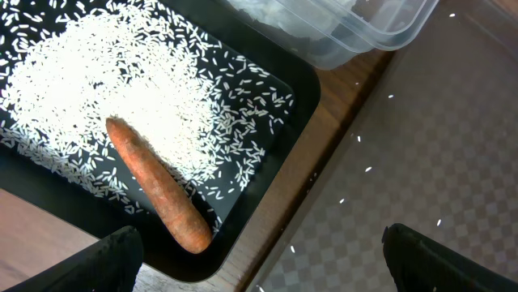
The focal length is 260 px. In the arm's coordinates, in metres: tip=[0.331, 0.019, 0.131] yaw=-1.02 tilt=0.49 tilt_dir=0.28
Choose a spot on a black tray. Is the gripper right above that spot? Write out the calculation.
Black tray: pixel (60, 197)
Going straight down, the gripper lands at: (237, 186)
Offset right in the image ≈ -0.137 m
Offset up in the image ≈ -0.006 m
Image right, in the arm's axes = (cos(yaw), sin(yaw)) = (cos(-1.02), sin(-1.02)) = (0.523, -0.852)
Image up, in the arm's axes = (-sin(yaw), cos(yaw)) = (0.852, 0.523)
Move = offset right · image right + offset up · image up = -0.137 · (0.523, -0.852) + (-0.006) · (0.852, 0.523) = (-0.077, 0.114) m
Goal = tip + move = (0.331, 0.019) + (-0.077, 0.114) = (0.254, 0.133) m
Length of the move = √((-0.077)² + 0.114²) = 0.138 m
Lined up (within 0.02 m)? 0.138 ≥ 0.02, so no
